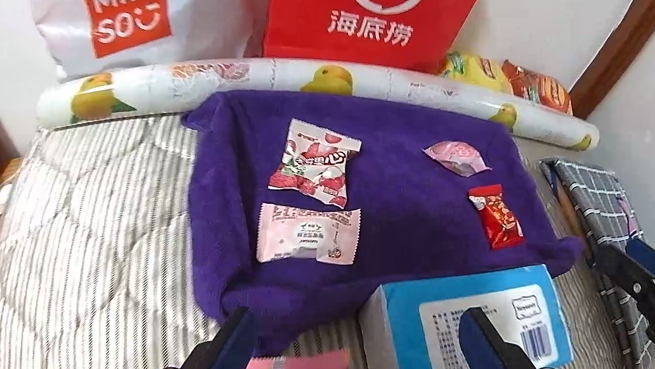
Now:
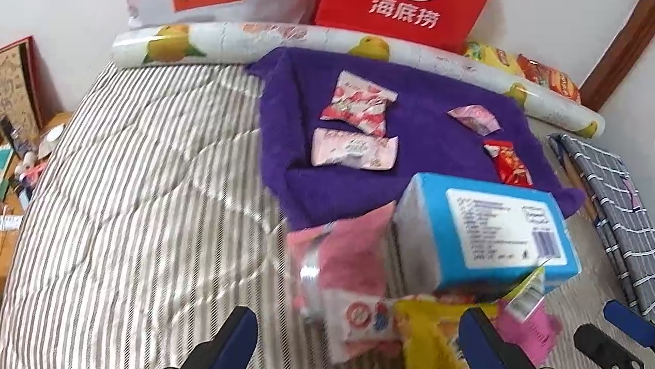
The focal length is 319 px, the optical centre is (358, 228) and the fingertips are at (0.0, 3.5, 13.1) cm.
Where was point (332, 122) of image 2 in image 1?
[282, 192]
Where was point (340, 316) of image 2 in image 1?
out of view
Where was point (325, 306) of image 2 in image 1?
out of view
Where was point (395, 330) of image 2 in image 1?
out of view
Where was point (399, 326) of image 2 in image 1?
out of view
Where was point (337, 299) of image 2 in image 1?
out of view
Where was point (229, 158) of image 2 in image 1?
[165, 254]
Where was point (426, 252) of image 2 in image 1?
out of view
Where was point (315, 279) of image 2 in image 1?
out of view
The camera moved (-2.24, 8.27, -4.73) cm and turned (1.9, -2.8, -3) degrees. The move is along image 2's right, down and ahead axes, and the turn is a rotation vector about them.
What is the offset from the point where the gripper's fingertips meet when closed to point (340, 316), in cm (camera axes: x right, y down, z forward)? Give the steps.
In image 1: out of view, so can't triangulate
Depth by eye ~ 16.1 cm
Right of the camera ~ -0.9 cm
Down from the camera ~ 4.6 cm
Offset = (right, down, depth) - fingertips = (-0.9, 4.6, 16.1) - (0.0, 3.5, 13.1) = (-0.9, 1.1, 3.0) cm
Would closing now pinch that exact spot? no
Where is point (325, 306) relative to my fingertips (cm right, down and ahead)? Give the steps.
In image 1: out of view, so can't triangulate
Depth by eye ~ 16.4 cm
Right of the camera = (x - centre x) * depth / focal length = (325 - 358) * 16.4 / 319 = -1.7 cm
Down from the camera = (y - centre y) * depth / focal length = (306 - 228) * 16.4 / 319 = 4.0 cm
Offset = (right, down, depth) - fingertips = (-1.7, 4.0, 16.4) - (0.0, 3.5, 13.1) = (-1.7, 0.5, 3.3) cm
Would closing now pinch that exact spot? no
